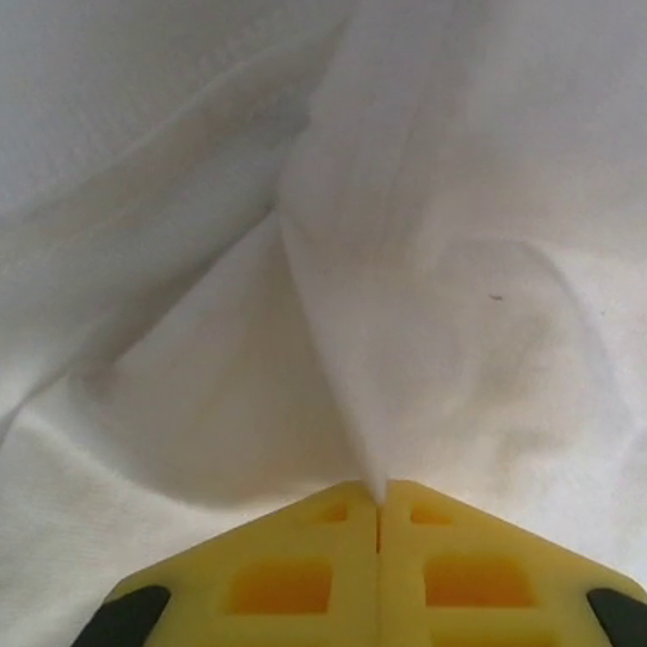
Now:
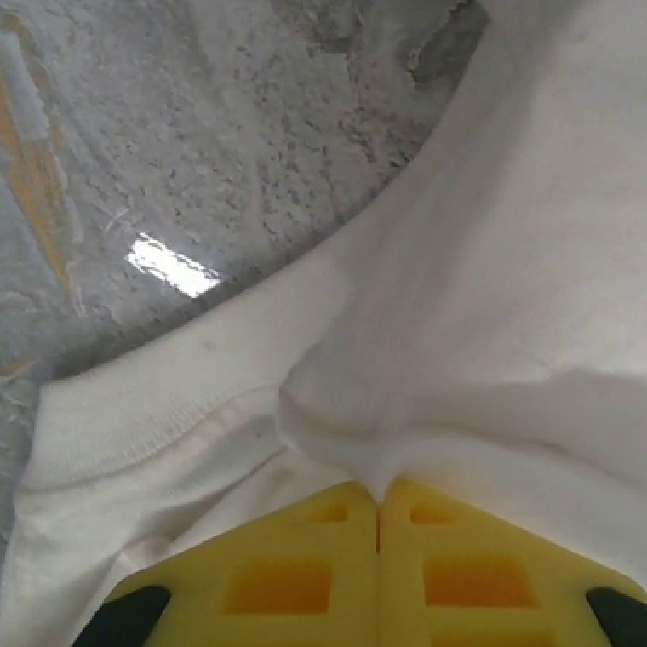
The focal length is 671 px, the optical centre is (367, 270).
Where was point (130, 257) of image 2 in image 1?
out of view
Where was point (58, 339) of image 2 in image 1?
out of view
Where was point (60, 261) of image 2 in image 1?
out of view
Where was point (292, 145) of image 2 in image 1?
out of view
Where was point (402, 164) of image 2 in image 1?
out of view
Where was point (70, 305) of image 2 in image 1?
out of view
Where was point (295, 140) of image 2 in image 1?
out of view
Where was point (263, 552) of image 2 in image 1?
on the gripper
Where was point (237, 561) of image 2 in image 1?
on the gripper
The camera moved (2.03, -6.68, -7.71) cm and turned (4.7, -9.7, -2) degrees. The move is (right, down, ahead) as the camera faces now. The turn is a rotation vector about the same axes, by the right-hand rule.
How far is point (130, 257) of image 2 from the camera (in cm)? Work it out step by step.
Same point in image 1: out of view, so can't triangulate
Depth by eye ~ 13.4 cm
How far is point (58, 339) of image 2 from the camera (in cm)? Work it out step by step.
Same point in image 1: out of view, so can't triangulate
Depth by eye ~ 14.3 cm
